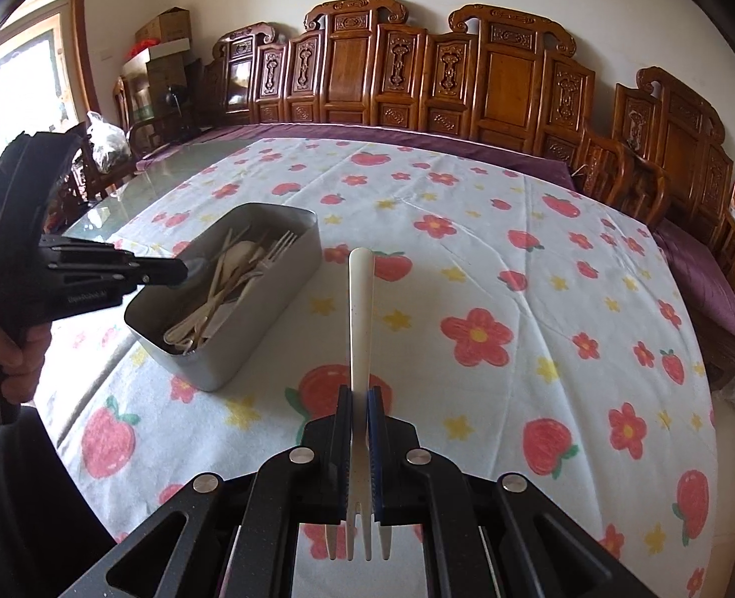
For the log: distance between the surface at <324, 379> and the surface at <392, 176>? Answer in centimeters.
40.3
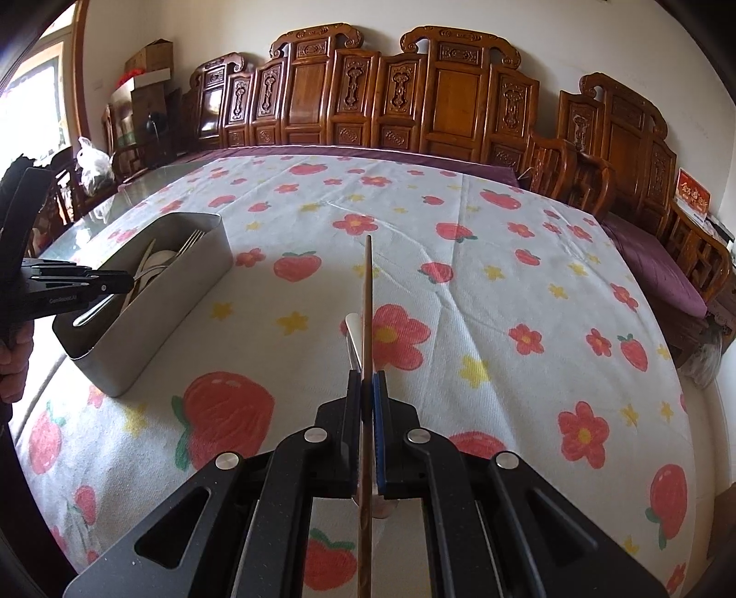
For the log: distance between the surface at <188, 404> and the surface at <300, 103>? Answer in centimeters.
146.5
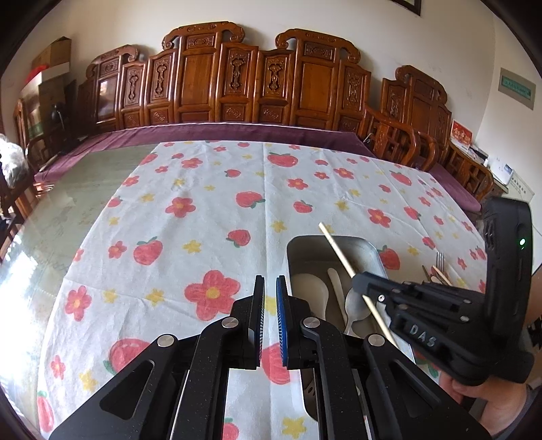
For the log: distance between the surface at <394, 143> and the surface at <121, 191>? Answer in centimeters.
106.9
